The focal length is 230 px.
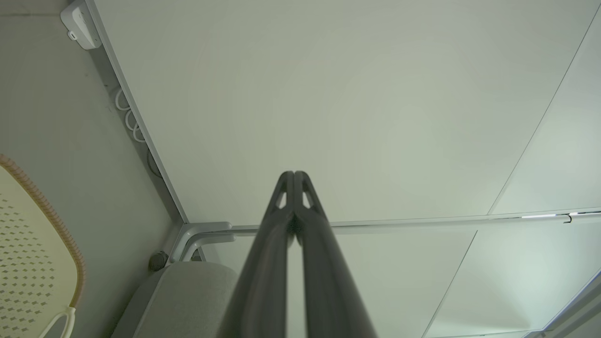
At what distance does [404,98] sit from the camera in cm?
63.5

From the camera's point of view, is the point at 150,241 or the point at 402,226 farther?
the point at 402,226

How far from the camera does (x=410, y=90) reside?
62.3cm

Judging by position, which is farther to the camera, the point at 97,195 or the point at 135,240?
the point at 135,240

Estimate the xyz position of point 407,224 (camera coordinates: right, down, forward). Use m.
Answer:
(0.436, 0.251, 0.915)

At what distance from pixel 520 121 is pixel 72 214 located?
1.234 meters

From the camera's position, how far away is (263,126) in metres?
0.680

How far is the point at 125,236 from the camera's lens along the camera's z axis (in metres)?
0.673

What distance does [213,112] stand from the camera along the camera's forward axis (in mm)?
655

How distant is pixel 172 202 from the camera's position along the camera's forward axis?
94.0 centimetres

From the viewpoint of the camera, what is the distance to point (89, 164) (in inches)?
22.38

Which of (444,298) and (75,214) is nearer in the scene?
(75,214)

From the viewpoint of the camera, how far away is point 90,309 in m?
0.536

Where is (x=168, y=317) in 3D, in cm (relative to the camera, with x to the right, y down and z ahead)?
(-32.1, 38.7, 55.4)

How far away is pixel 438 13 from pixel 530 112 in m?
0.438

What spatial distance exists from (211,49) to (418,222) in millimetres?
932

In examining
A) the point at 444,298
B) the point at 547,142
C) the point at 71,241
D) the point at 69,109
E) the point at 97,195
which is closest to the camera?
the point at 71,241

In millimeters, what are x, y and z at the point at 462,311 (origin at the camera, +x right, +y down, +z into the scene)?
(993, 910, 1334)

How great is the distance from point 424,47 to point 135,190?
3.071 feet

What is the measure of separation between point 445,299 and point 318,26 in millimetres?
1517

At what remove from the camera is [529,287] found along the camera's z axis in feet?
3.925

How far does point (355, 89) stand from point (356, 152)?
20.1 centimetres

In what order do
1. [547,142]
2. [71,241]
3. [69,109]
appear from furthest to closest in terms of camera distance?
1. [547,142]
2. [69,109]
3. [71,241]
